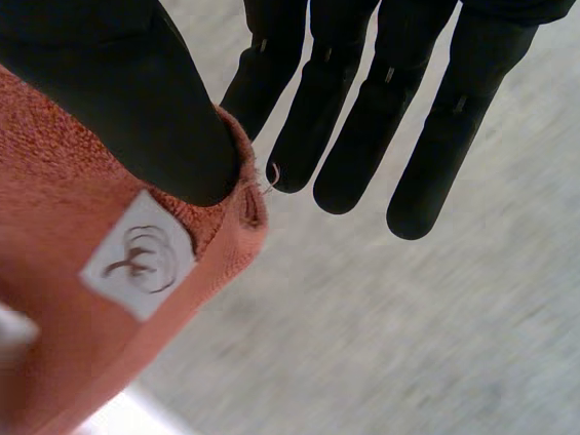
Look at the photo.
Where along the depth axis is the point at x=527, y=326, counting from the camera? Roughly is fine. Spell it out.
five hundred five millimetres
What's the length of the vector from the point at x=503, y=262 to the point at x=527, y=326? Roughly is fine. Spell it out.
eighty-six millimetres
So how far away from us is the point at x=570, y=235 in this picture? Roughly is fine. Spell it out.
five hundred ten millimetres
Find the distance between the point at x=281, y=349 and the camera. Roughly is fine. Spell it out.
four hundred ninety-eight millimetres
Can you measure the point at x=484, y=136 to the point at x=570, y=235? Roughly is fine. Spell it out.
one hundred sixty-five millimetres
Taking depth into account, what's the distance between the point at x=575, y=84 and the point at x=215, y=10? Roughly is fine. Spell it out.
four hundred seventy-one millimetres
